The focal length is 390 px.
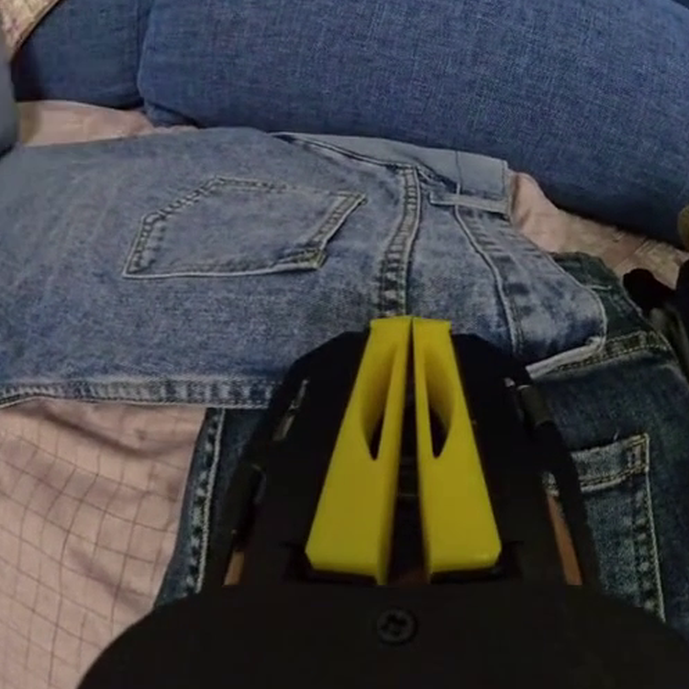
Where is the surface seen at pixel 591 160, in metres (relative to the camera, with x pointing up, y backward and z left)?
(0.428, -0.719, -0.546)

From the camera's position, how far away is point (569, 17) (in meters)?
0.546

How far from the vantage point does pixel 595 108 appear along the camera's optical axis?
640 mm

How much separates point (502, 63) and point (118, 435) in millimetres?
938

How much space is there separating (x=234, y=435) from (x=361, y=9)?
33.01 inches

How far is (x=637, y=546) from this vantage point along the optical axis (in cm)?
28.0

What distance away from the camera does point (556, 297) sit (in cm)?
36.4

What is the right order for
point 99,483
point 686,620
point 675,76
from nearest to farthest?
point 686,620, point 99,483, point 675,76

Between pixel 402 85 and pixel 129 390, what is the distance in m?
0.757

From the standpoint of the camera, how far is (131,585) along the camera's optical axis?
365 mm

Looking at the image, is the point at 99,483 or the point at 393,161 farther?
the point at 393,161

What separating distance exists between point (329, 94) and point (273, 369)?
652mm

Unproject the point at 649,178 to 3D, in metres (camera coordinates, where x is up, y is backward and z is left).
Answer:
(0.405, -0.698, -0.709)

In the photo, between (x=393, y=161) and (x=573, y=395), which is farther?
(x=393, y=161)

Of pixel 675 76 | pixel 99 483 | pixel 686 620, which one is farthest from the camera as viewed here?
pixel 675 76

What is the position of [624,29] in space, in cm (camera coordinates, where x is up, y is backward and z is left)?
(67.0, -51.6, -54.4)

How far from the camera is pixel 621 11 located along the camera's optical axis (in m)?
0.498

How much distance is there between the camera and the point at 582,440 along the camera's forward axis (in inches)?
13.52

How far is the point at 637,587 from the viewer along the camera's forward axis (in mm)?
260

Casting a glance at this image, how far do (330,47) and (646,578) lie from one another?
1.030 metres

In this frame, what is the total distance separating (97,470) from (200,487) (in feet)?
0.518

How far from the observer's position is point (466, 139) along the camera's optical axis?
76.8 cm

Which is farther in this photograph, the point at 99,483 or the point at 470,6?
the point at 470,6
